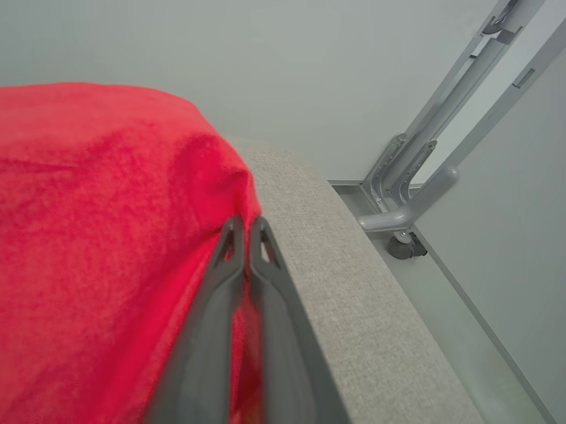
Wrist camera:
Camera-to-point at (484, 104) range?
=> Roughly 25.4 inches.
Camera-to-point at (509, 384) range?
=> Roughly 22.9 inches.
What distance is there between the point at (529, 184) and the caster wheel at (403, 247)?
=> Roughly 11.5 inches.
How far is the point at (226, 56) from where the picture was taken?
=> Roughly 18.6 inches.
